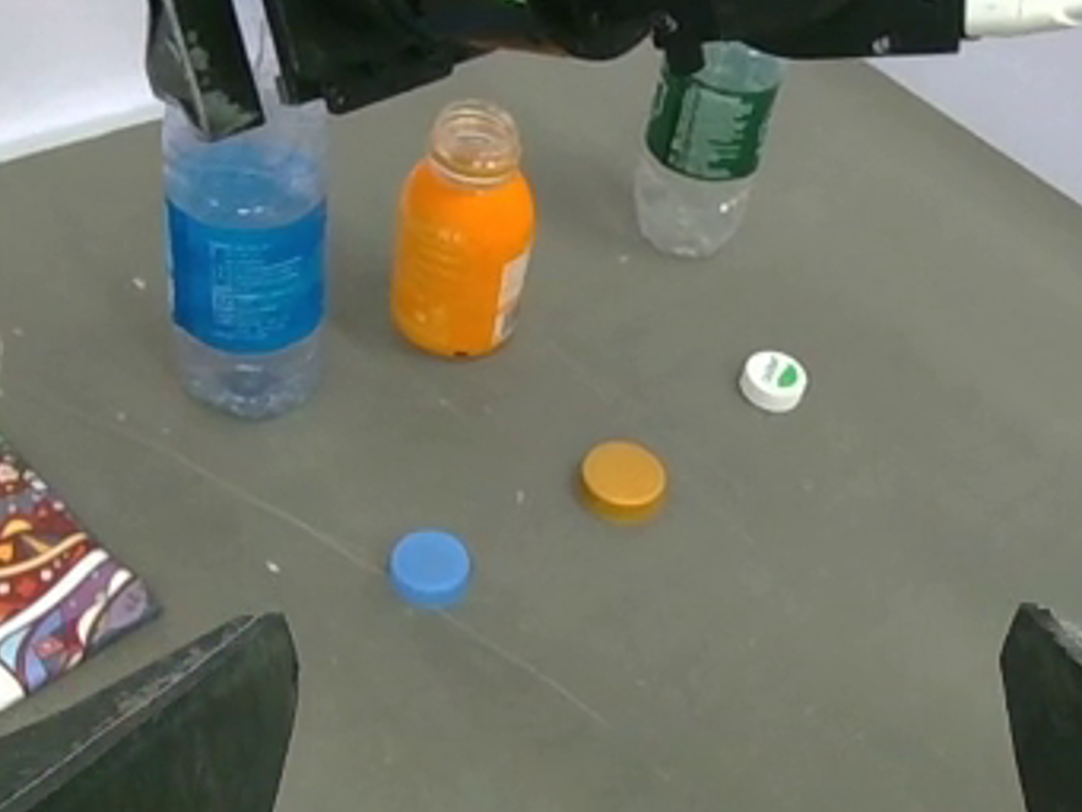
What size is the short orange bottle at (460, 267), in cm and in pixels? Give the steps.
Actual size ≈ 12.0 cm
Edge pixels: (448, 357), (484, 103)
Apparent size = √((484 − 448)² + (357 − 103)²) = 257 px
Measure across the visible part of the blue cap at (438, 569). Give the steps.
Actual size ≈ 3.3 cm
Edge pixels: (391, 569), (471, 569)
Apparent size = 471 − 391 = 80 px
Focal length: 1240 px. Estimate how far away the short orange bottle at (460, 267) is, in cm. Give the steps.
Depth = focal length × actual size / apparent size = 1240 × 12.0 / 257 = 57.9 cm
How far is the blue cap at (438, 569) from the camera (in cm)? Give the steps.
Depth = focal length × actual size / apparent size = 1240 × 3.3 / 80 = 51.1 cm
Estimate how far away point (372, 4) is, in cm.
34.5
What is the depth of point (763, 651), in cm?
53.0
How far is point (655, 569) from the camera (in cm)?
54.7
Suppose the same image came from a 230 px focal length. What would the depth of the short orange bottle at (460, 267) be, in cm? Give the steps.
Depth = focal length × actual size / apparent size = 230 × 12.0 / 257 = 10.7 cm
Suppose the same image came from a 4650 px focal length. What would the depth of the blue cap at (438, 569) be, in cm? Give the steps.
Depth = focal length × actual size / apparent size = 4650 × 3.3 / 80 = 191.8 cm
